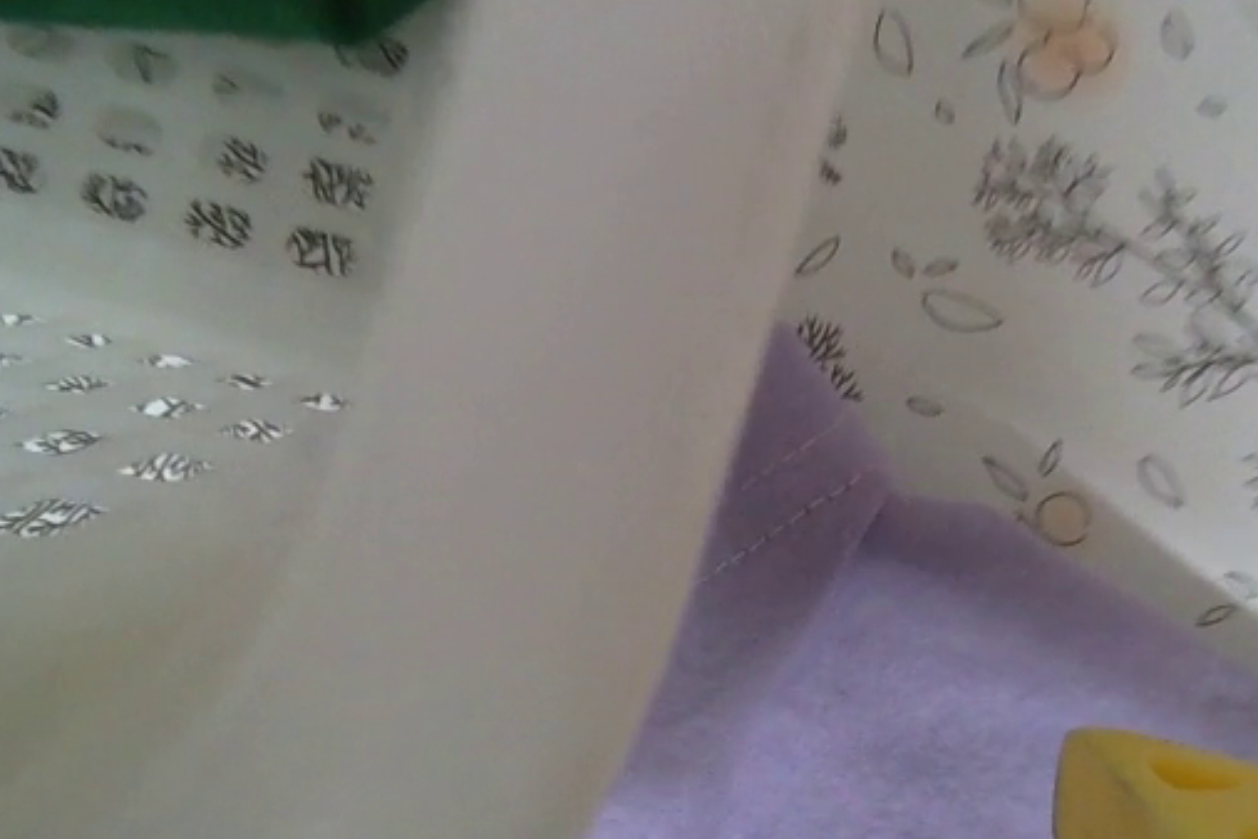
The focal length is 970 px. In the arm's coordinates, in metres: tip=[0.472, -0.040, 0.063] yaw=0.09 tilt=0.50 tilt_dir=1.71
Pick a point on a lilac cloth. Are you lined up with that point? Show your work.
Lilac cloth: at (822, 837)
Where the gripper would land: (769, 681)
Gap right in the image ≈ 0.007 m
Gap up in the image ≈ -0.022 m
Image right, in the arm's axes = (cos(yaw), sin(yaw)) = (cos(0.09), sin(0.09)) = (0.996, 0.090)
Image up, in the arm's axes = (-sin(yaw), cos(yaw)) = (-0.090, 0.996)
Move = gap right × image right + gap up × image up = 0.007 × (0.996, 0.090) + (-0.022) × (-0.090, 0.996) = (0.009, -0.021) m
Goal = tip + move = (0.472, -0.040) + (0.009, -0.021) = (0.481, -0.061) m
Length of the move = √(0.009² + (-0.021)²) = 0.023 m
Lined up (within 0.02 m)? 0.023 ≥ 0.02, so no
